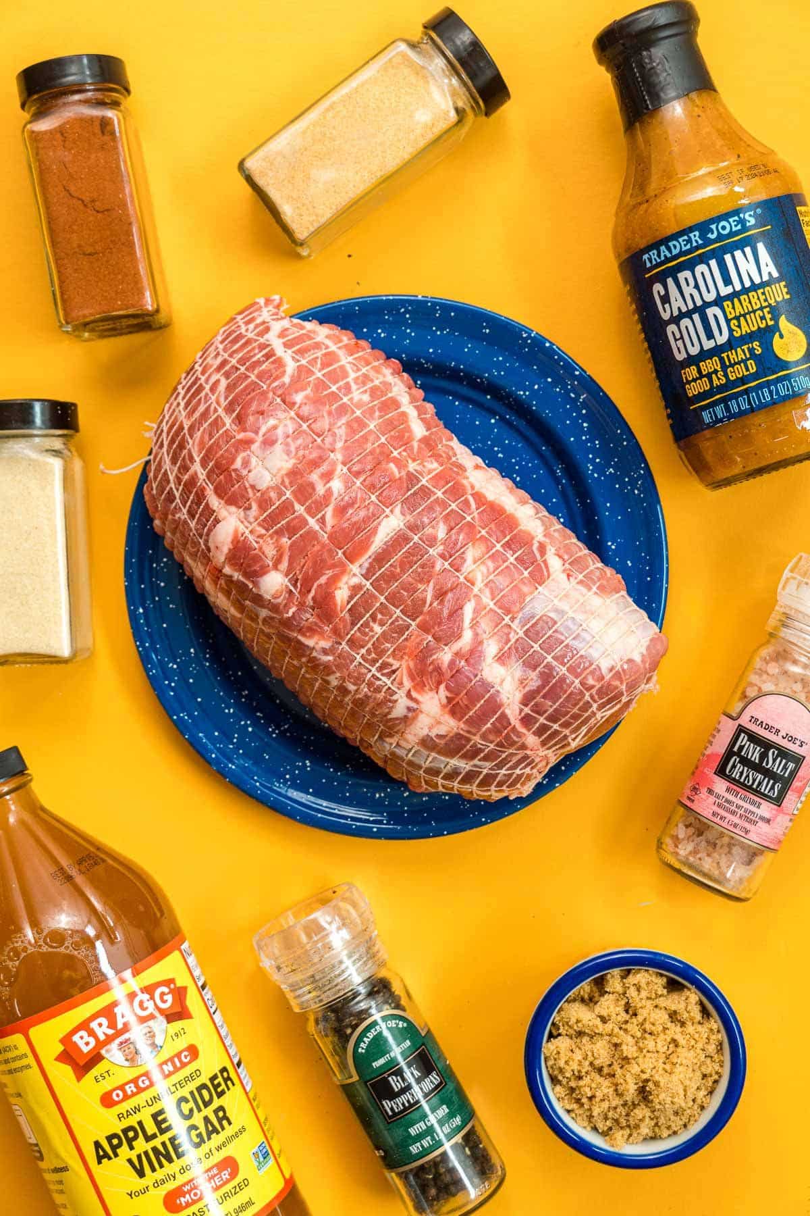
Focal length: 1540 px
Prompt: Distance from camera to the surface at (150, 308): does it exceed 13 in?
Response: yes

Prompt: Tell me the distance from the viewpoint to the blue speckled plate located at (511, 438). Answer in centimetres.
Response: Maybe 63.3 cm.

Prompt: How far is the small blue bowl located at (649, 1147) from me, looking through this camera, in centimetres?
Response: 59.7 cm from the camera.

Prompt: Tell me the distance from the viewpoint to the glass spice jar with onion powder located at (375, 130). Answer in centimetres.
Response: Estimated at 61.0 cm.

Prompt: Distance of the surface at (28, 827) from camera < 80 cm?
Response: yes

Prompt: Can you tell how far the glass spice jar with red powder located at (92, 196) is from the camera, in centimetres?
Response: Approximately 60.7 cm.

